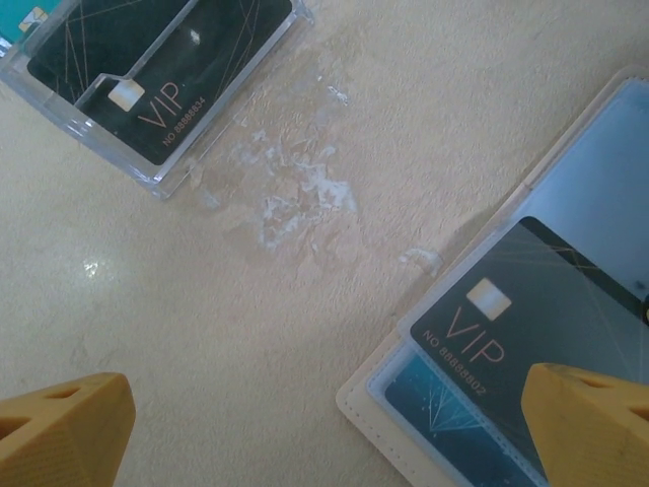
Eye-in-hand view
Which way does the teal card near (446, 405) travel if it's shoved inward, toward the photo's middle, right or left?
left
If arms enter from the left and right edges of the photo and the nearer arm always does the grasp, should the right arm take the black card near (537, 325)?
yes
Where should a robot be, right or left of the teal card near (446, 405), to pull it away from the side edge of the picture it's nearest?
left
